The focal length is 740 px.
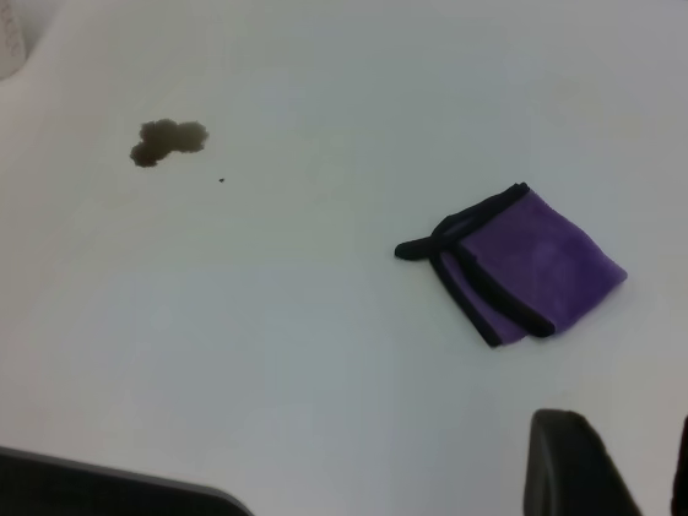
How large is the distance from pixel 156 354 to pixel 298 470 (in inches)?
5.02

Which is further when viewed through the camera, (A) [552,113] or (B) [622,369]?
(A) [552,113]

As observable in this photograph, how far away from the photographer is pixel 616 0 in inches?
28.79

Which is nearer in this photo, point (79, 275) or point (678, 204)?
point (79, 275)

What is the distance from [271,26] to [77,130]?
204 millimetres

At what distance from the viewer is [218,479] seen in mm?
467

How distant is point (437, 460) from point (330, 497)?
0.07m

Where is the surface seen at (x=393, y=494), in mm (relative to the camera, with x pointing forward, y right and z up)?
(465, 30, -147)

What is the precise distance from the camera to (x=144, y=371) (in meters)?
0.51

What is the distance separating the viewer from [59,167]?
600 millimetres

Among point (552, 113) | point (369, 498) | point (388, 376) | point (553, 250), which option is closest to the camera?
point (369, 498)

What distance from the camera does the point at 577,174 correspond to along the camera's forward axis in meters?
0.61

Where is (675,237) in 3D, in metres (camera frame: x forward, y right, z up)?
(0.578, 0.253, 0.016)

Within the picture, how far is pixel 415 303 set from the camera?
0.54m

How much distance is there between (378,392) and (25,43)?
457mm

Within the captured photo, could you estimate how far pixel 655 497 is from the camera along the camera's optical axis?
469 millimetres

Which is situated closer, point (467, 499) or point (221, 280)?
point (467, 499)

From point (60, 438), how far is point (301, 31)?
41.7 cm

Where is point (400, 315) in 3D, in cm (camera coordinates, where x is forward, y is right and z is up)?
(53.4, 4.0, -4.1)

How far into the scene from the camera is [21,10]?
0.70 metres

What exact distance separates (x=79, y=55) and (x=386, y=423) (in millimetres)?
433

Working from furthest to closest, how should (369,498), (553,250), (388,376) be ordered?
(553,250)
(388,376)
(369,498)

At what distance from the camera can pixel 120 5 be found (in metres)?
0.71
